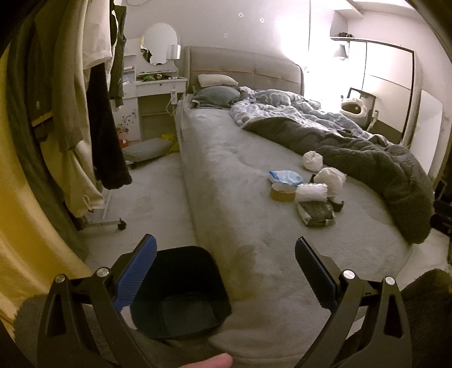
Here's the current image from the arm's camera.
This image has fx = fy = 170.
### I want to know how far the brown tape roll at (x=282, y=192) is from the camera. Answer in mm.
337 mm.

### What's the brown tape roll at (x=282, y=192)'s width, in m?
0.053 m.

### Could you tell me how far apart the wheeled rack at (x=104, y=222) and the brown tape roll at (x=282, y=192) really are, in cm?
83.2 cm.

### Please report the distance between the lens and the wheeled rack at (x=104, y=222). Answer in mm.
713 mm.

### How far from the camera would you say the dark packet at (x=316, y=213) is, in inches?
11.4 in.

